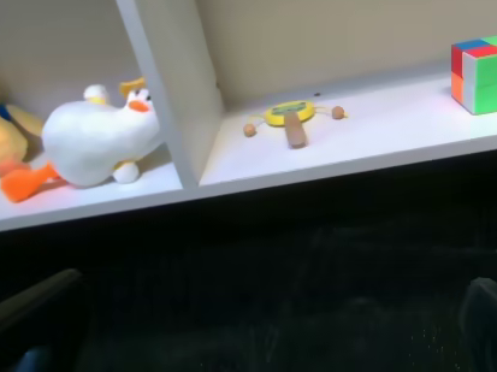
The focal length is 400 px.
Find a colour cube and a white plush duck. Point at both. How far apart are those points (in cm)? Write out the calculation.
Colour cube: pixel (496, 60), depth ≈ 30.4 cm
White plush duck: pixel (100, 136), depth ≈ 32.9 cm
Gap across the image ≈ 32.3 cm
Depth gap = 32.9 − 30.4 = 2.5 cm
Distance = √(gap across the image² + depth gap²) = √(32.3² + 2.5²) = 32.4 cm
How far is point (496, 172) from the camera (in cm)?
39.7
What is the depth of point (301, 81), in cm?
46.5
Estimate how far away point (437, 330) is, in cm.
26.1
